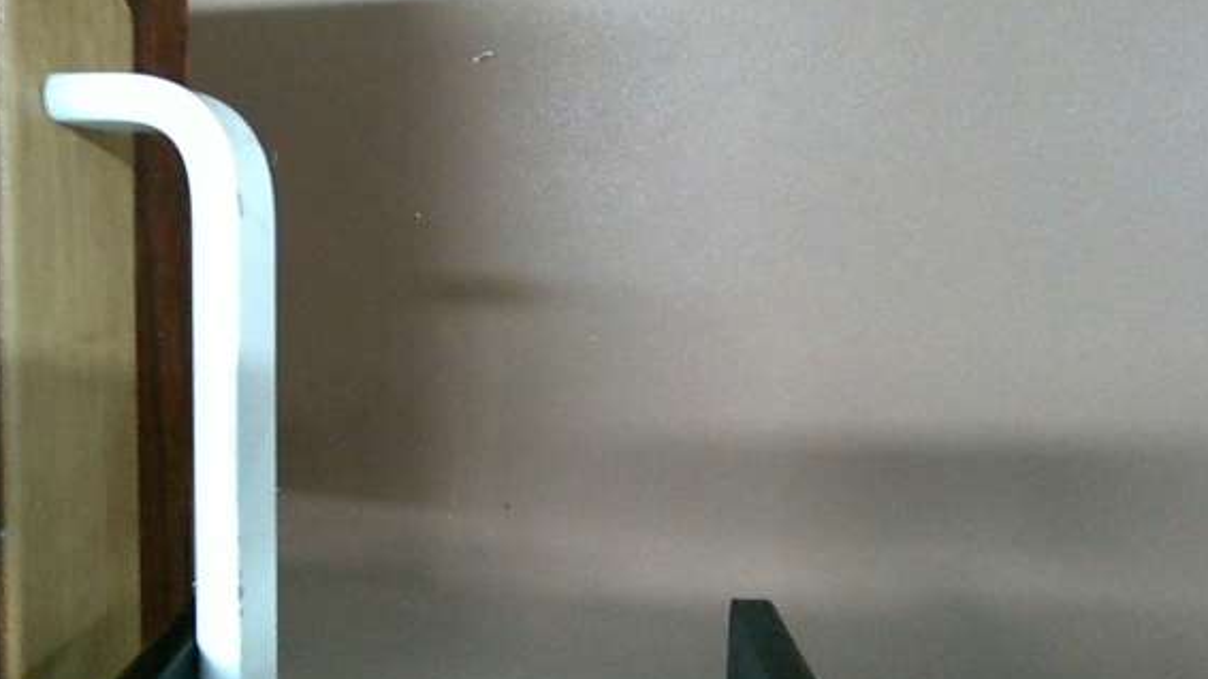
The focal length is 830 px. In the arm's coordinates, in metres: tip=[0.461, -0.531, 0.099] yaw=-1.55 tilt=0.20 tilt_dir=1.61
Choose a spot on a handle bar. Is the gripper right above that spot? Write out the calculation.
Handle bar: at (235, 425)
Going straight down, the gripper lands at: (576, 467)
Error right in the picture: about -0.025 m
Error up in the picture: about 0.050 m
Picture right, in the arm's axes = (cos(yaw), sin(yaw)) = (cos(-1.55), sin(-1.55)) = (0.021, -1.000)
Picture up, in the arm's axes = (-sin(yaw), cos(yaw)) = (1.000, 0.021)
Move = error right * picture right + error up * picture up = -0.025 * (0.021, -1.000) + 0.050 * (1.000, 0.021) = (0.049, 0.026) m
Goal = tip + move = (0.461, -0.531) + (0.049, 0.026) = (0.510, -0.505) m
Length of the move = sqrt(0.049^2 + 0.026^2) = 0.055 m
Lined up (within 0.02 m)? 0.055 >= 0.02, so no
